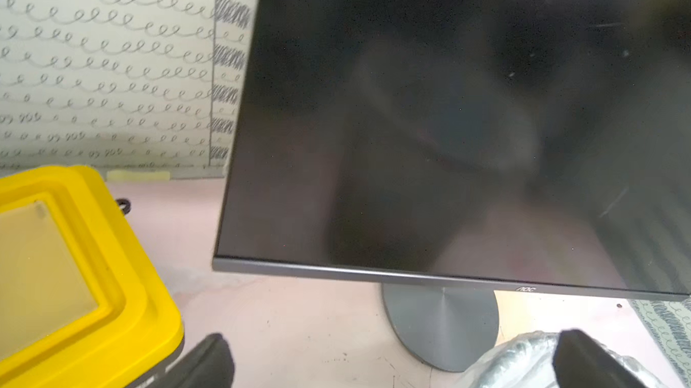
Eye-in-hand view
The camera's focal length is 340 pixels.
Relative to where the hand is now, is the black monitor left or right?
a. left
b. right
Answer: b
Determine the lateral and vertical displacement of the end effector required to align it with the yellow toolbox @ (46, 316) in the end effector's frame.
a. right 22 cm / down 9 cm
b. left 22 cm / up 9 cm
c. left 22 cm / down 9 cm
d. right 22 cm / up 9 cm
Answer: c
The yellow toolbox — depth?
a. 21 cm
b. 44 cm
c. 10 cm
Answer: a
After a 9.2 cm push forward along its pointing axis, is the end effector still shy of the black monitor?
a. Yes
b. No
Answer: a
